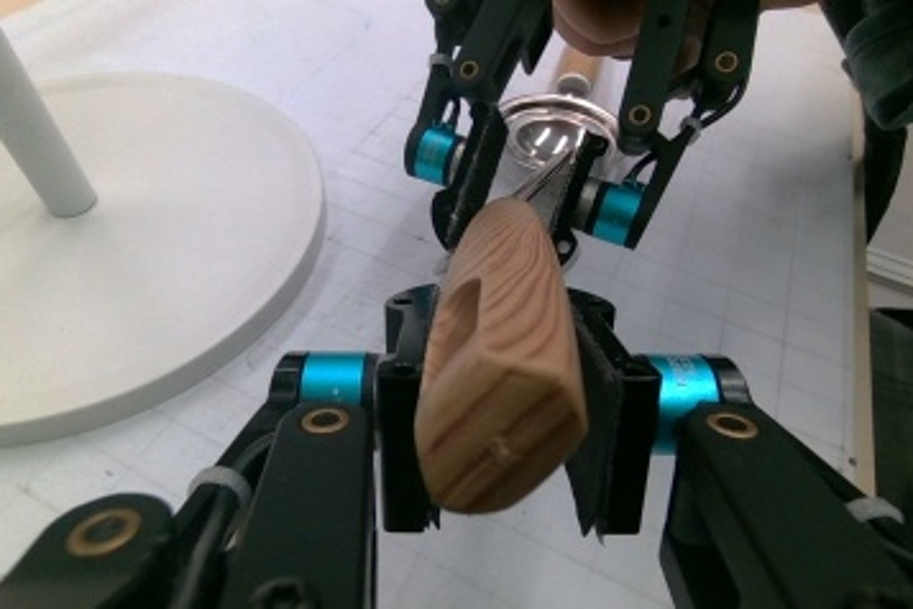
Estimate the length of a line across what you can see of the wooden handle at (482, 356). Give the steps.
Actual size: about 1.9 cm
Opposite edges: (425, 365), (574, 343)
Size in the image = sqrt((574 - 425)^2 + (365 - 343)^2) = 151 px
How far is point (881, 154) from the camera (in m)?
0.319
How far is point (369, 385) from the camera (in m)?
0.083
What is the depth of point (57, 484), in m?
0.171
